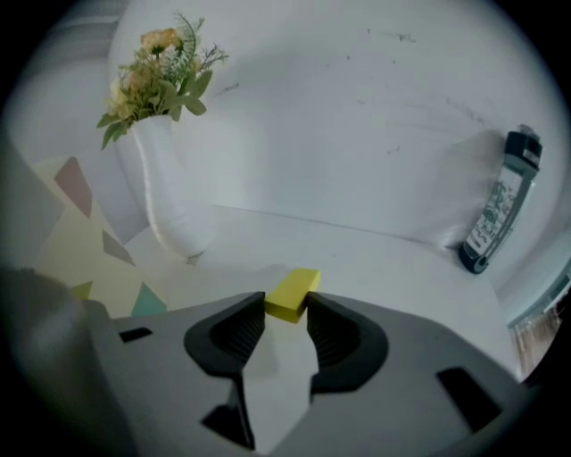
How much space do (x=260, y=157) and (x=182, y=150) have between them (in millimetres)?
245

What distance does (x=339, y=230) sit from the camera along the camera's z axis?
0.240 metres

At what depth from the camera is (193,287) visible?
148mm

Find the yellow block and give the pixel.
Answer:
(293,294)

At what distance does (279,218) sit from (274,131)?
16.3cm

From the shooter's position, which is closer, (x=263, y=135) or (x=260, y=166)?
(x=263, y=135)

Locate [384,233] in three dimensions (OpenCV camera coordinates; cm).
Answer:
(18.5, 1.2, 21.7)

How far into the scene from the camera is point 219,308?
0.234 feet

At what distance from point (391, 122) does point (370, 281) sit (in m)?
0.213

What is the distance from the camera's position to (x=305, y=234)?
0.235 metres

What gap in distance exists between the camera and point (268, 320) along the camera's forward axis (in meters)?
0.121

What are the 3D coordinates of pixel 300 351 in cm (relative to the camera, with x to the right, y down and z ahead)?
(1.3, 11.5, 9.7)

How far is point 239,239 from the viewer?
22.7 cm

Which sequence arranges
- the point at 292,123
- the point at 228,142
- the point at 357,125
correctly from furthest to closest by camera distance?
the point at 228,142 > the point at 292,123 > the point at 357,125

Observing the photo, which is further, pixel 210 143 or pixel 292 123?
pixel 210 143

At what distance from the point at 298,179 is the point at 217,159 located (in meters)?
0.187

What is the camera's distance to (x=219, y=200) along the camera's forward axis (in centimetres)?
32.8

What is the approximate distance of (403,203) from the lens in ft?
0.572
